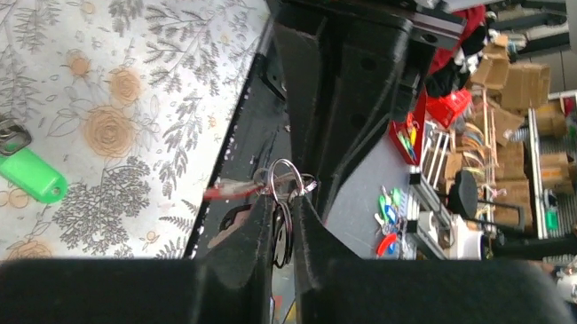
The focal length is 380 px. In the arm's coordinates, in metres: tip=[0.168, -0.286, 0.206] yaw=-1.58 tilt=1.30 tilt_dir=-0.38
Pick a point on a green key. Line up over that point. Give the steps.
Green key: pixel (21, 168)
Where the gripper would land: (62, 217)
Offset right in the picture ≈ -0.030 m
Offset up in the picture ≈ 0.029 m
Picture right, in the arm's axes = (cos(yaw), sin(yaw)) = (cos(-1.58), sin(-1.58)) = (-0.009, -1.000)
Picture up, in the arm's axes = (-sin(yaw), cos(yaw)) = (1.000, -0.009)
Move = offset right · picture right + offset up · picture up = -0.030 · (-0.009, -1.000) + 0.029 · (1.000, -0.009) = (0.029, 0.030) m
Goal = tip + move = (0.168, -0.286) + (0.029, 0.030) = (0.197, -0.256) m
Distance to move = √(0.029² + 0.030²) = 0.042 m
Already lined up (within 0.02 m)? 0.042 ≥ 0.02, so no
